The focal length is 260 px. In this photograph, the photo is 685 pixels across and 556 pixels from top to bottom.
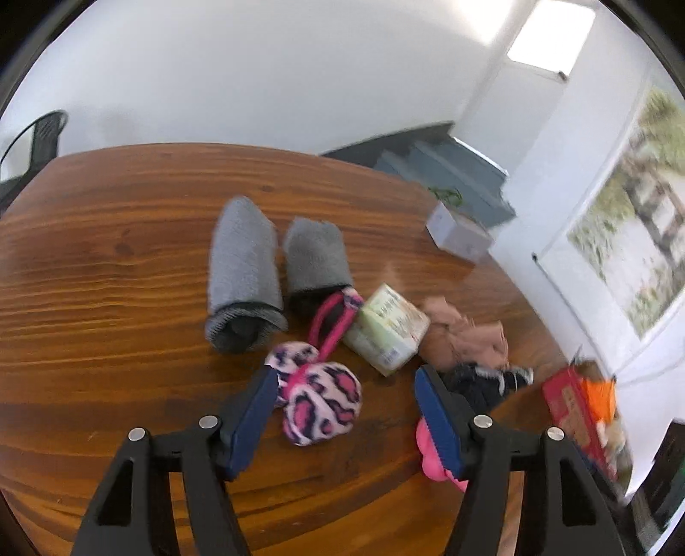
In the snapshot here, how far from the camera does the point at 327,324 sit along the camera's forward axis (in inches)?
7.57

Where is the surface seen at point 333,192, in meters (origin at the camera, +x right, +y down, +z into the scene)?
(-0.023, -0.181, 0.417)

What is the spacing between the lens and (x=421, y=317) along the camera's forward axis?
20.8 centimetres

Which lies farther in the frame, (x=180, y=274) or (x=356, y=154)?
(x=356, y=154)

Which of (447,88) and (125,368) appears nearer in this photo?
(125,368)

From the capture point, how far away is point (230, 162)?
37.1 centimetres

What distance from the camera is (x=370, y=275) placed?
29.6 cm

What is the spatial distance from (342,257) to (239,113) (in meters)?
1.537

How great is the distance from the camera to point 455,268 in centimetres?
40.0

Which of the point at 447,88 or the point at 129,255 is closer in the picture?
the point at 129,255

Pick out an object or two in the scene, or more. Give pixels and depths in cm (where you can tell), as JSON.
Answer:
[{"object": "wooden table", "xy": [107, 300]}, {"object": "pink leopard-print plush pouch", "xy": [319, 398], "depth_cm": 13.8}]

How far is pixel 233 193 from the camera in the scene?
309 mm

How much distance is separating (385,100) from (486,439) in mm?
1877

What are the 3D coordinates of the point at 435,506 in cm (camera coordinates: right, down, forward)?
(6.5, 15.2, 14.2)

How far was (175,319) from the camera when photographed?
0.170 meters

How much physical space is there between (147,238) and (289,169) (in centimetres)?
29.4

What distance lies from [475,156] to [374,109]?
0.756m

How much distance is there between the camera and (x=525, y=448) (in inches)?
2.31
